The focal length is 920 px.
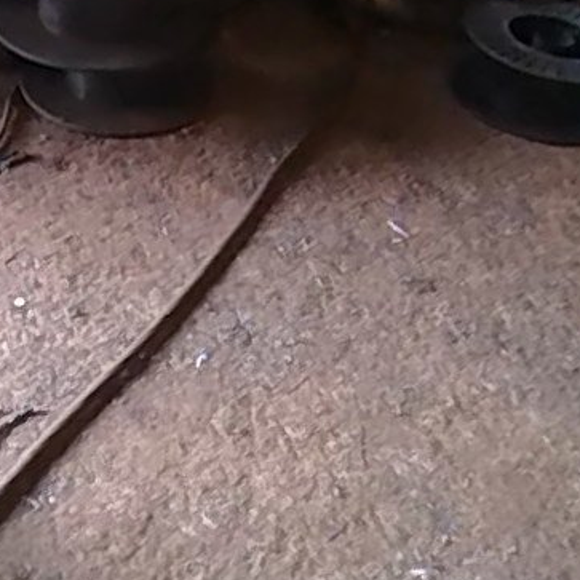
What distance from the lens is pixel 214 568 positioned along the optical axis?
2.475ft

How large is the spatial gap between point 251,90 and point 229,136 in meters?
0.166

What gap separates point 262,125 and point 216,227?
0.257 metres

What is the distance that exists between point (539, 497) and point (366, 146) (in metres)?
0.613

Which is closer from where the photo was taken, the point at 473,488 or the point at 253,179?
the point at 473,488

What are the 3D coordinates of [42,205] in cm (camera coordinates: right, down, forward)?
(-28.9, -9.9, 107.8)

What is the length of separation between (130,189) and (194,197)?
79 mm

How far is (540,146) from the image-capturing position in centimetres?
125.8

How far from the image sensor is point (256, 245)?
1062mm

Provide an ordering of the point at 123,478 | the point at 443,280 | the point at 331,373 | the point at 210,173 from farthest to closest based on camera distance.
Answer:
the point at 210,173 > the point at 443,280 > the point at 331,373 > the point at 123,478

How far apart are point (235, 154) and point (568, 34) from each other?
550 millimetres

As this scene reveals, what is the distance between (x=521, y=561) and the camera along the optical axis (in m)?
0.772

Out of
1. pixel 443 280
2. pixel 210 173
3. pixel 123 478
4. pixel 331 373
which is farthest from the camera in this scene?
pixel 210 173

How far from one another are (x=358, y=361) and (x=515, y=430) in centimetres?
16.8

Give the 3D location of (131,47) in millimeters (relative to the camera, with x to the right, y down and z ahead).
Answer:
(-209, -320, 1212)

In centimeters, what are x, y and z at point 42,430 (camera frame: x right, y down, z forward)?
(-22.4, 12.7, 84.2)

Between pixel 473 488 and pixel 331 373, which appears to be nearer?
pixel 473 488

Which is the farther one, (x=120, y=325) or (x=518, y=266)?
(x=518, y=266)

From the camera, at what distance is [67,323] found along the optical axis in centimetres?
94.3

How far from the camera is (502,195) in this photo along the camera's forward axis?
116.3 cm

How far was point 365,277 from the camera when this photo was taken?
1032 mm

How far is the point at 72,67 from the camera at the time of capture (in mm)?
1204

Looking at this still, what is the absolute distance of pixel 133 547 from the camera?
76.3cm
